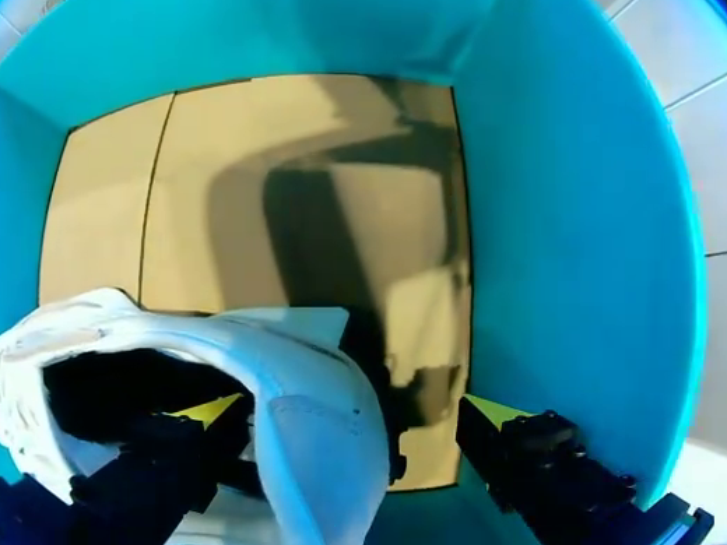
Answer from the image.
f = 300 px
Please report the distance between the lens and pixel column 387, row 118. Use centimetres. 17.6cm
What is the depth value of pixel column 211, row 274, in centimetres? 15.8cm
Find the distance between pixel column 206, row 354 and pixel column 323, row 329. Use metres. 0.068m
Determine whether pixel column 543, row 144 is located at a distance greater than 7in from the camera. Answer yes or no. no
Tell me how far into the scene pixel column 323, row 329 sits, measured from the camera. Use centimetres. 13.4cm
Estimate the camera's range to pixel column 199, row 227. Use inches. 6.3in
